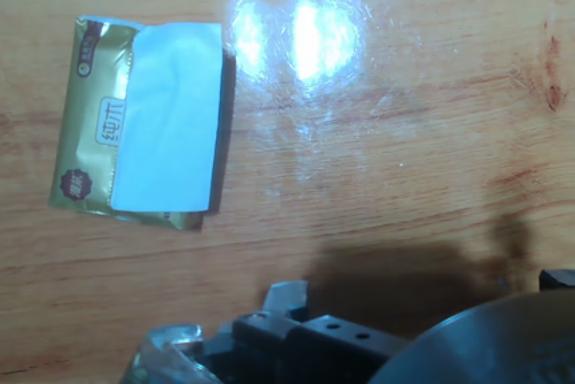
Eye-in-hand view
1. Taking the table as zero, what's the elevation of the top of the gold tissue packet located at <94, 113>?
6.1 centimetres
